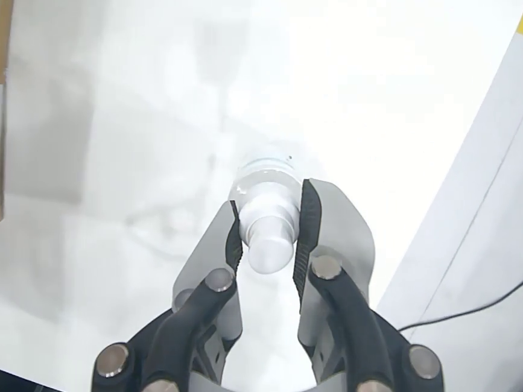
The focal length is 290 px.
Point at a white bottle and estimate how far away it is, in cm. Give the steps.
Location: (266, 187)
Edges: (239, 218), (299, 201)
Apparent span = sqrt((299 - 239)**2 + (218 - 201)**2) = 62 px
Real span ~ 2.4 cm
Distance = focal length * real span / apparent span = 290 * 2.4 / 62 = 11.2 cm
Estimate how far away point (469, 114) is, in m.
0.226
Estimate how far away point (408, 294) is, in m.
0.974
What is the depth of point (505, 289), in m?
0.965
